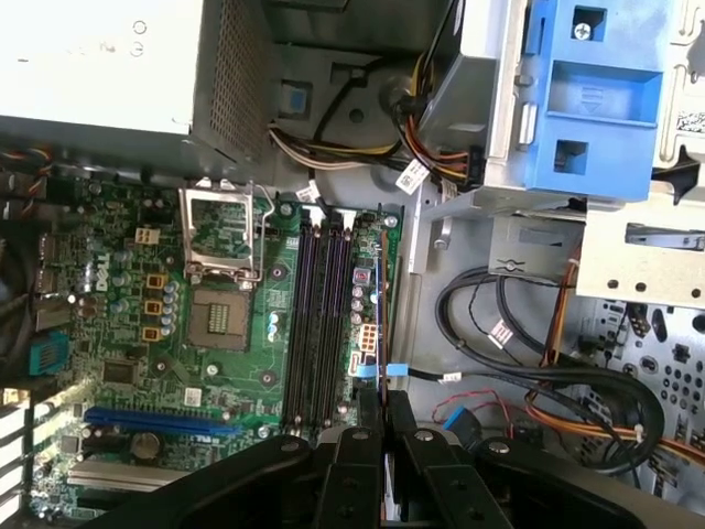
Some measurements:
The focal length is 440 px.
* **the bare square processor socket distance from viewpoint:** 303 millimeters
